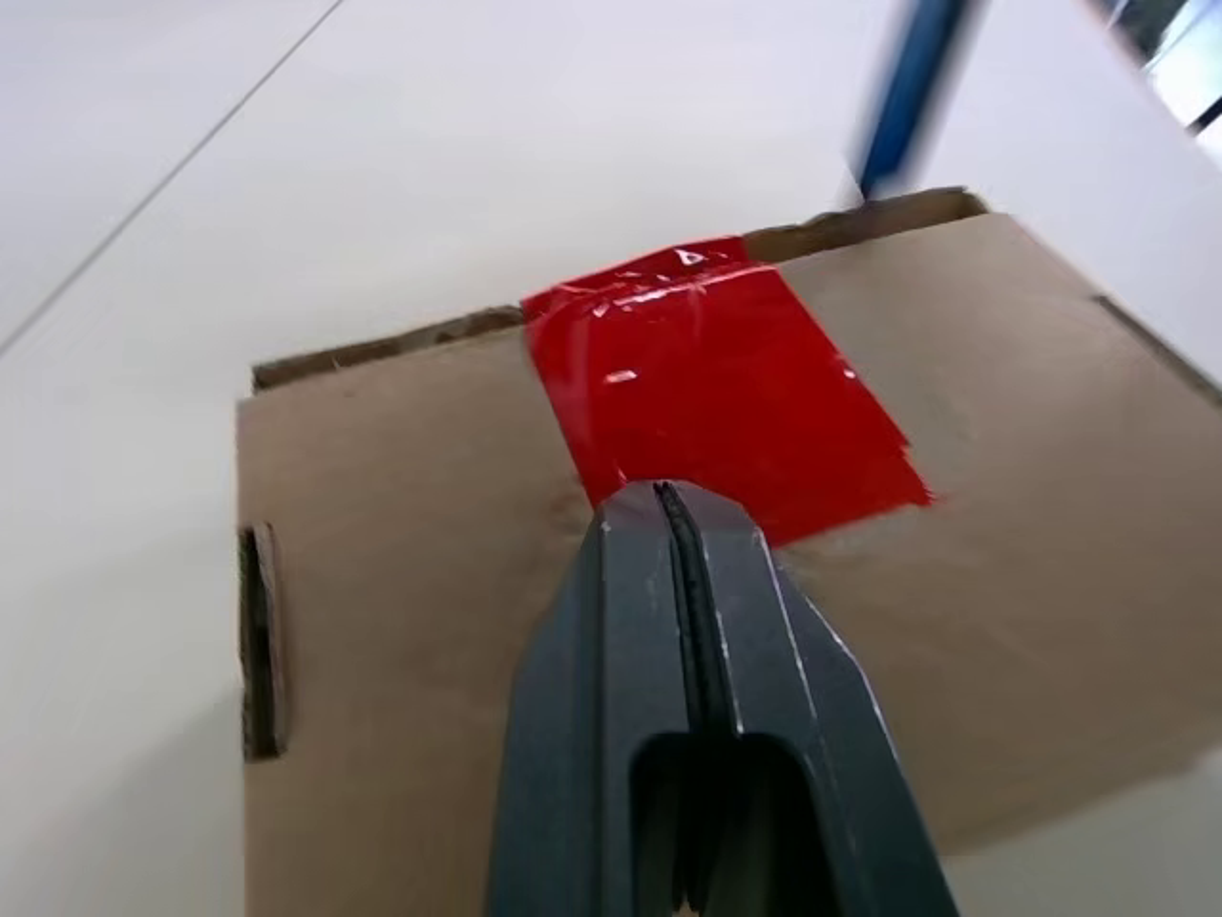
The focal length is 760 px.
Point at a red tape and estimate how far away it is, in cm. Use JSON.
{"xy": [684, 367], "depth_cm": 12.2}
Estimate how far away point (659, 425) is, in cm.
11.5
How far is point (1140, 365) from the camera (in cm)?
12.0
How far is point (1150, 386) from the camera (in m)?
0.117
